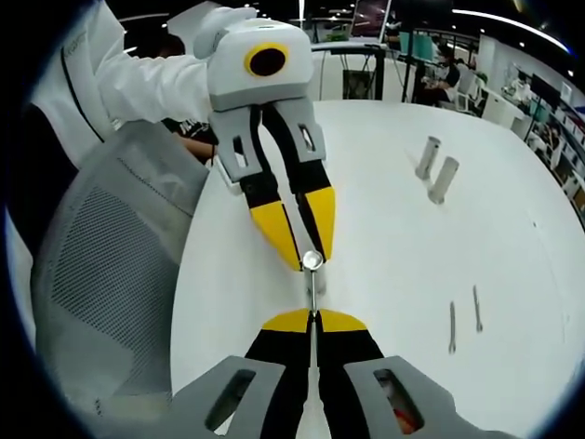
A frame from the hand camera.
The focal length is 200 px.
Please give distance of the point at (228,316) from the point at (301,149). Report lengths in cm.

15.9 cm

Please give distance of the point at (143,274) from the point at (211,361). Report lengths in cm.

13.3 cm

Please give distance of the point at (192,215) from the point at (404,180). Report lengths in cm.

31.7 cm

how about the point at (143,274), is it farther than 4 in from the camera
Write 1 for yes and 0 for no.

1

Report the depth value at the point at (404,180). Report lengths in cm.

24.2 cm

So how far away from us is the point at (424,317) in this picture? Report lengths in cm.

13.4 cm

